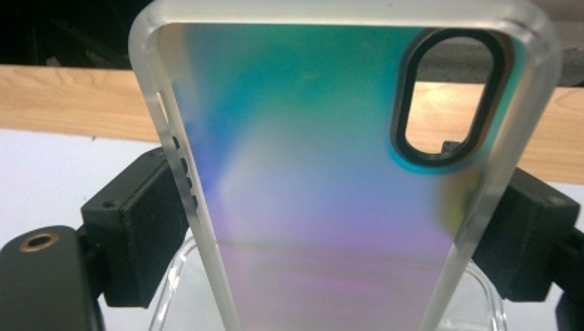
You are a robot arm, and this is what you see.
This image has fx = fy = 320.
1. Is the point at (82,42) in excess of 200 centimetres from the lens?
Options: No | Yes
No
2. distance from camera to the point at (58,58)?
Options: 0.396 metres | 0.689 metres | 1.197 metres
1.197 metres
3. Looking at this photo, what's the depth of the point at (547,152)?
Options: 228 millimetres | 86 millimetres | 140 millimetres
228 millimetres
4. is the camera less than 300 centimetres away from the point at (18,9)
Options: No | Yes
Yes
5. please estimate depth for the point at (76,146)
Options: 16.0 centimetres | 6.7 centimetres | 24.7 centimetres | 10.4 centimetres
24.7 centimetres
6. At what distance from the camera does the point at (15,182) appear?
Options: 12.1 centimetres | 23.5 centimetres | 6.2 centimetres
23.5 centimetres
